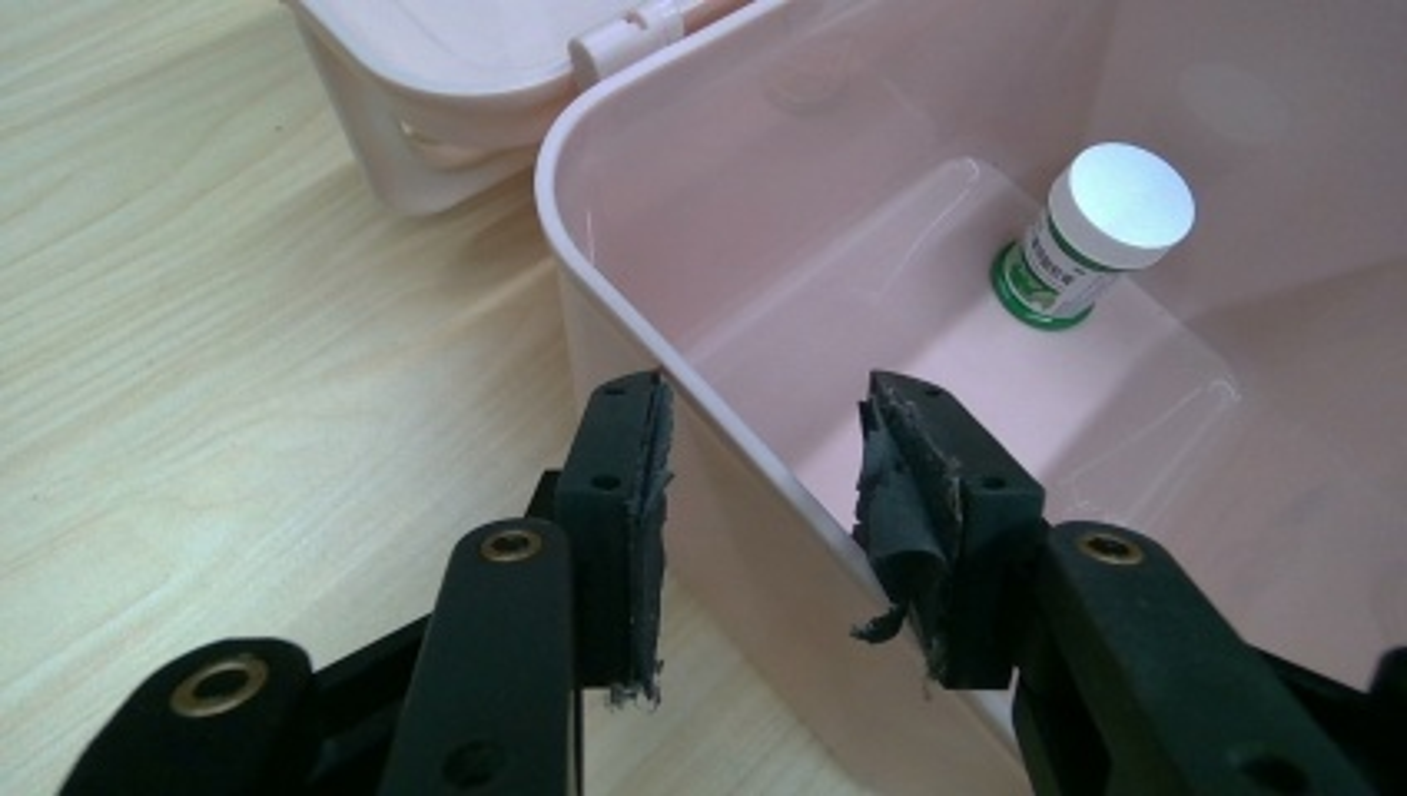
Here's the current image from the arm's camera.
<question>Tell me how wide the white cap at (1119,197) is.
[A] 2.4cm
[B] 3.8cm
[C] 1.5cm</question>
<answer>B</answer>
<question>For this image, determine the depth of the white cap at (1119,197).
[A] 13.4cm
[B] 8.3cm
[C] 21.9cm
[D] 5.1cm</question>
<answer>C</answer>
